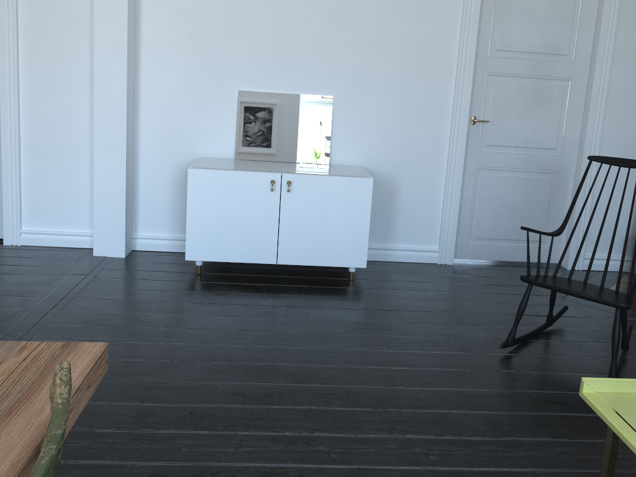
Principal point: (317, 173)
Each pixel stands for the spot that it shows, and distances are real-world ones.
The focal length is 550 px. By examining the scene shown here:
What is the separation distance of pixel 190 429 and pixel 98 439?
320mm

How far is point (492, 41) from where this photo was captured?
4.10 metres

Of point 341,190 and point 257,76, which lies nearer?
point 341,190

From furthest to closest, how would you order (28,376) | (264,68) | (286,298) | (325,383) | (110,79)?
(264,68) > (110,79) > (286,298) > (325,383) > (28,376)

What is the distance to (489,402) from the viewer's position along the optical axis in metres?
2.36

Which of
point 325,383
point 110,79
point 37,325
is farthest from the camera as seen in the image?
point 110,79

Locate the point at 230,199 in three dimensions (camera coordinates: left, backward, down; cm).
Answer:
(57, -354, 17)

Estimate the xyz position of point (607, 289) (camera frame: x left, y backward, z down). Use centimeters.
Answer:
(-154, -290, 62)

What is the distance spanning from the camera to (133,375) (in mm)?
2386

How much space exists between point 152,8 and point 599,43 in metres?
3.28

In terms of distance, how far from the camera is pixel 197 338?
2762mm

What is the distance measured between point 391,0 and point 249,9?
3.35 feet

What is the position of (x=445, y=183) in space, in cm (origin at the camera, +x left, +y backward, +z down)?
(-97, -417, 8)

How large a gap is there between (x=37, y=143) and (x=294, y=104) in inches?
74.2

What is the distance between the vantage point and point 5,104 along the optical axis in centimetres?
388

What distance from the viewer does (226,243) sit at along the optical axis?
11.8 ft

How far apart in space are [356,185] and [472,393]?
5.02ft

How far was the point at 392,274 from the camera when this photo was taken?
12.9 feet

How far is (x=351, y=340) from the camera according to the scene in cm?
285

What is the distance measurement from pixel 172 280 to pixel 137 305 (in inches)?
17.1

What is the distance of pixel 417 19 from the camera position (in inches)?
157

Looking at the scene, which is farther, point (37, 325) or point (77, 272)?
point (77, 272)

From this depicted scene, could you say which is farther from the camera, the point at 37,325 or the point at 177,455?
the point at 37,325
